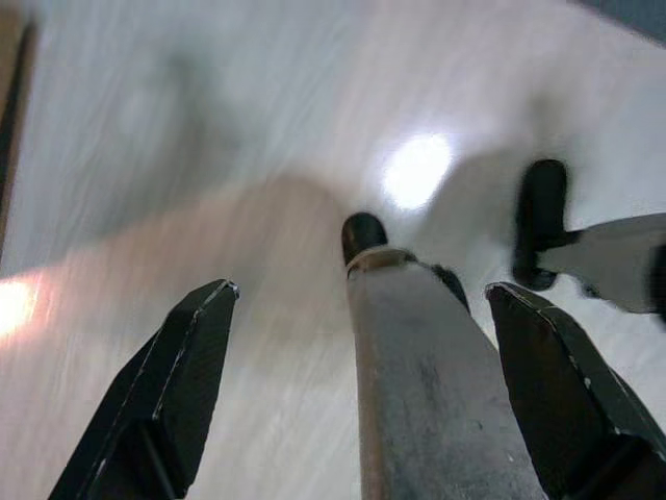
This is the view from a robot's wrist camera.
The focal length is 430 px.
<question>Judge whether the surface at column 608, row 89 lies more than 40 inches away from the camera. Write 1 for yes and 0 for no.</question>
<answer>0</answer>
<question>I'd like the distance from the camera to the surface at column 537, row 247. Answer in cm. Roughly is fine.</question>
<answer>That's 60 centimetres.</answer>
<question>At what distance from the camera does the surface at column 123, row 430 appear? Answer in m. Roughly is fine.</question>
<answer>0.06 metres.</answer>
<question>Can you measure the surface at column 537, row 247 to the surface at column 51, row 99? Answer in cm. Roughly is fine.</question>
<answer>That's roughly 73 centimetres.</answer>
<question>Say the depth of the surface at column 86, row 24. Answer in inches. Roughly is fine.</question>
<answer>Roughly 23 inches.</answer>
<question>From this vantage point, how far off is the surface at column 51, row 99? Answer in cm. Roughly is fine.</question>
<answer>Around 61 centimetres.</answer>
